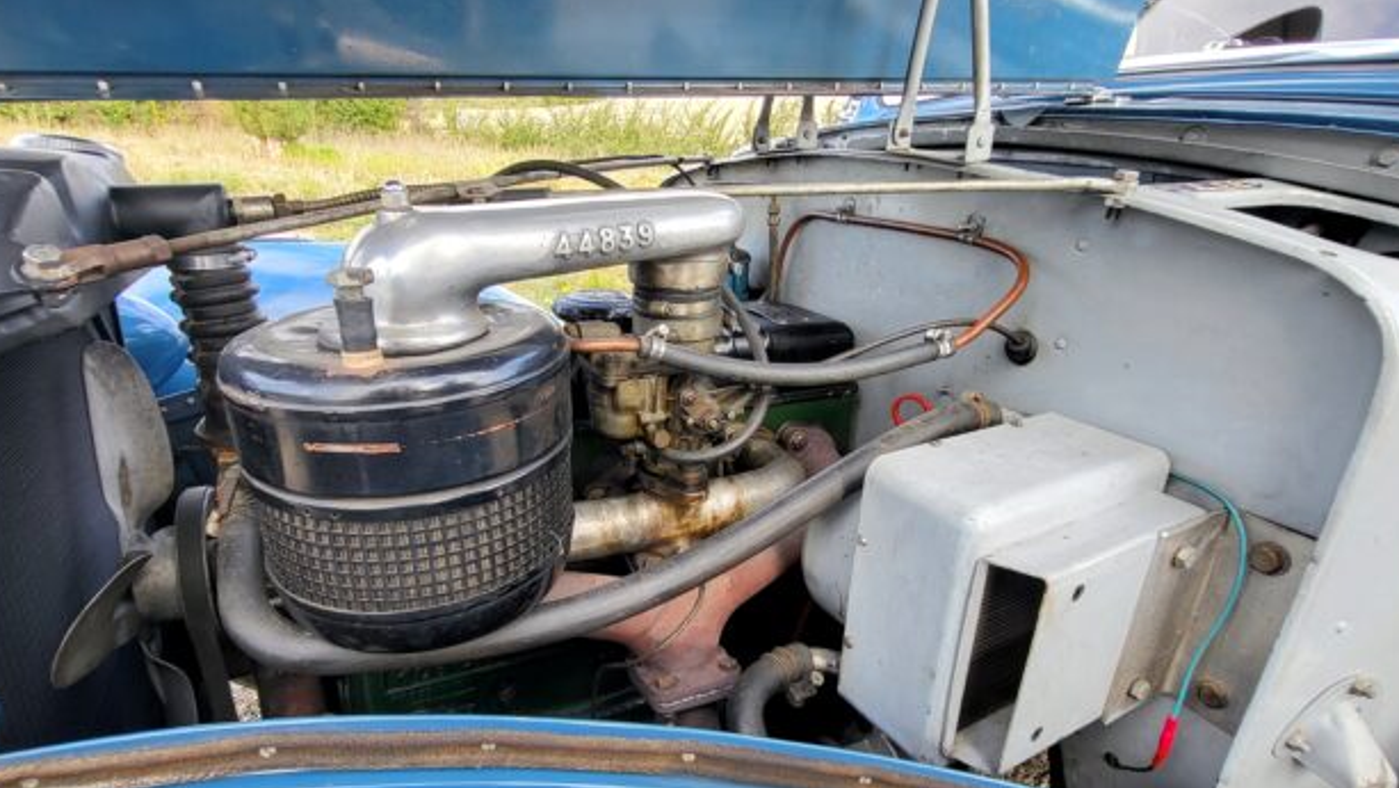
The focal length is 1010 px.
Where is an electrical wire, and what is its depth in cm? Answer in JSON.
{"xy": [1206, 636], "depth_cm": 72.1}
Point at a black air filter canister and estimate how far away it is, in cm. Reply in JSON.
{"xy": [407, 476], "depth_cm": 55.5}
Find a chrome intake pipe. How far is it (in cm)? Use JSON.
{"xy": [512, 250], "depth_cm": 59.2}
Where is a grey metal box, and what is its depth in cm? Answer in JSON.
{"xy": [1003, 583], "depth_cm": 67.2}
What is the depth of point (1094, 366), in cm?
77.4
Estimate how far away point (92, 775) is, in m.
0.47
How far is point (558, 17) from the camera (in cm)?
69.6
